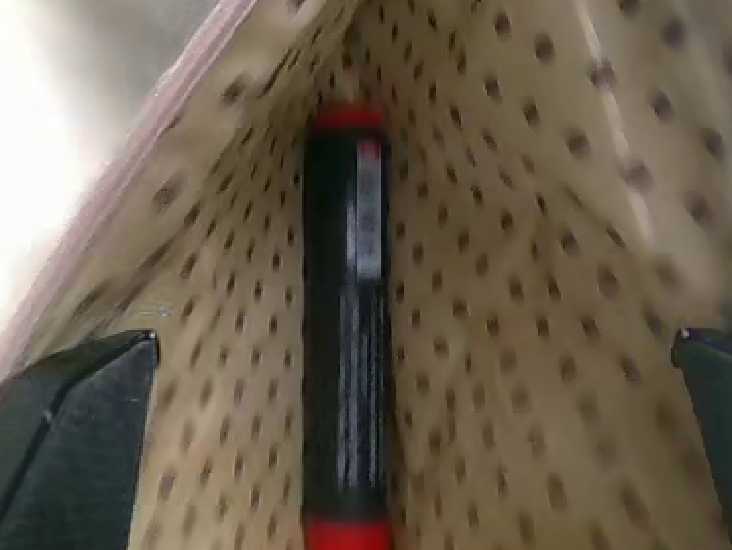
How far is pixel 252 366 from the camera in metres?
0.15

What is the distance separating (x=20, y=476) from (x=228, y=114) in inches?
1.95

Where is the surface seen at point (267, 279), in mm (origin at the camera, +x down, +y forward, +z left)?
(1, 153, 19)

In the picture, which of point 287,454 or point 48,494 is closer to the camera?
point 48,494

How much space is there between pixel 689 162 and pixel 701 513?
4.4 cm

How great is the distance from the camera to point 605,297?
0.11 meters

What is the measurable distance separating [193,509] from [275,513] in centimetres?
2.5

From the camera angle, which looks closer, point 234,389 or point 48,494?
point 48,494

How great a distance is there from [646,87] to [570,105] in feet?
0.04

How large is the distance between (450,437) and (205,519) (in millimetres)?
48

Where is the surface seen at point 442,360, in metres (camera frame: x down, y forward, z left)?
(0.017, 0.151, -0.015)

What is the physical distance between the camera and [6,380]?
0.08m

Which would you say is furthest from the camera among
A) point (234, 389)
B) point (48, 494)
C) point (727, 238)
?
point (234, 389)

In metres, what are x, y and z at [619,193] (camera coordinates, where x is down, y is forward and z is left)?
(-0.011, 0.106, -0.034)

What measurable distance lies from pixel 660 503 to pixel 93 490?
0.242 feet

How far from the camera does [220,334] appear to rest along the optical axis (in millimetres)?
138

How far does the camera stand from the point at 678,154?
9.7cm

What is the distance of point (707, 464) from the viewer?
100 millimetres

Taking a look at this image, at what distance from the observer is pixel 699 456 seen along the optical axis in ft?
0.33

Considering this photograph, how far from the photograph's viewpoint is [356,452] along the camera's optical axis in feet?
0.50

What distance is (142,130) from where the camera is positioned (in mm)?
83

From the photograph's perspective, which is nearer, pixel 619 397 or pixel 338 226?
pixel 619 397

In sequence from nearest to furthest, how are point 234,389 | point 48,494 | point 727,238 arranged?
point 48,494, point 727,238, point 234,389
